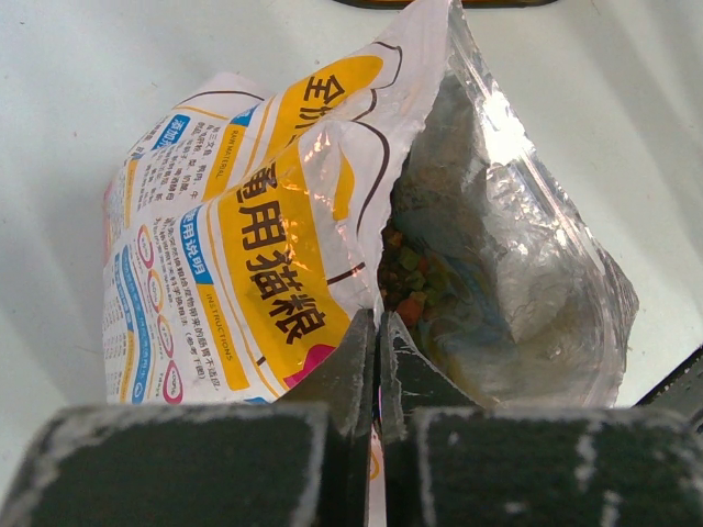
The 3D distance between the spot at <366, 220> and the spot at <175, 181> comes to 129 millimeters.
From the look of it, the spot at <459, 184> is 222 millimeters from the camera.
Measured in 3D, the distance from the spot at <459, 184> to the spot at <536, 37> is 383 millimeters.
The distance between the lens and the spot at <536, 37> is 504 millimeters.
The camera's distance to the spot at <175, 181> comes out to 236 millimeters.
From the lens, the spot at <303, 273> is about 163 millimeters away.
